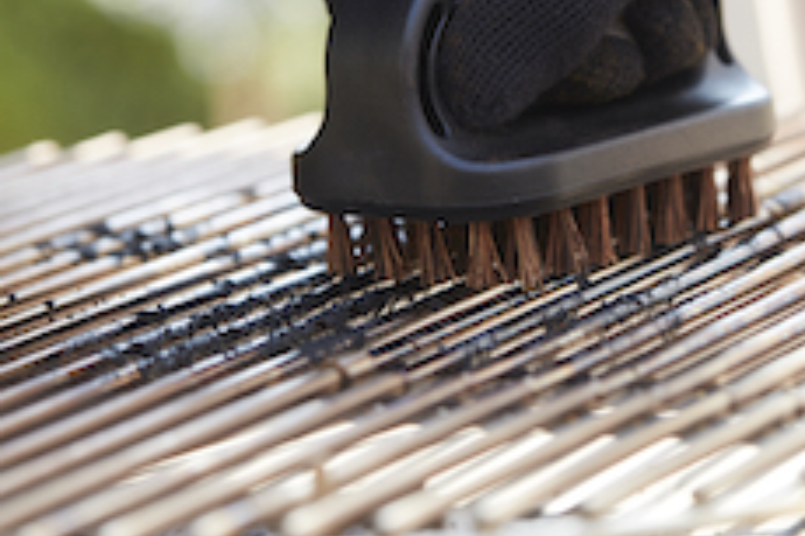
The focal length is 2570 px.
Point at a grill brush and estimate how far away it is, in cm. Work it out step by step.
Pixel: (519, 166)
Edge pixels: (323, 124), (750, 183)
Size in the image = √((750 − 323)² + (183 − 124)²) = 431 px
Physical size ≈ 13.5 cm
Depth = focal length × physical size ÷ size in the image = 2570 × 13.5 ÷ 431 = 80.5 cm
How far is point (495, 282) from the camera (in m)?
0.809
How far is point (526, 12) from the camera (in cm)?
79.1
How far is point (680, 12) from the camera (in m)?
0.855
